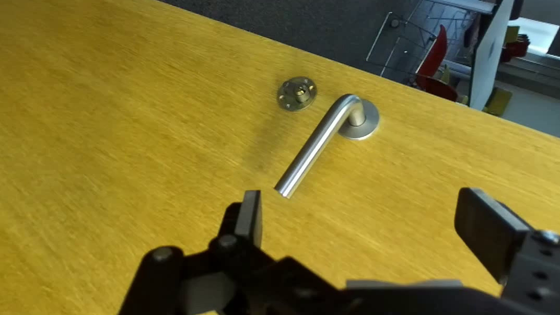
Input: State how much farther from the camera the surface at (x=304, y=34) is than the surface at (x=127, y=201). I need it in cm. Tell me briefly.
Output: About 150cm further away.
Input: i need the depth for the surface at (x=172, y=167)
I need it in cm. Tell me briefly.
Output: Roughly 42cm from the viewpoint.
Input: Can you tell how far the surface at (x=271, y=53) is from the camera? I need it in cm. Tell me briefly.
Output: Roughly 45cm.
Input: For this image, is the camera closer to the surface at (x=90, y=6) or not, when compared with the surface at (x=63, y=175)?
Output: Nope.
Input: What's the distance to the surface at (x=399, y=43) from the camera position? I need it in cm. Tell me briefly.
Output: 230cm or so.
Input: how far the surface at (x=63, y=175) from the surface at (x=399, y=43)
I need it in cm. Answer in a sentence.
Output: They're about 226cm apart.
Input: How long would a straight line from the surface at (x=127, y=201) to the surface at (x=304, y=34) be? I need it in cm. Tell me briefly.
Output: approx 169cm
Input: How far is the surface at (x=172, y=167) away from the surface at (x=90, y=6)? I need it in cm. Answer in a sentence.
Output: It's about 31cm.
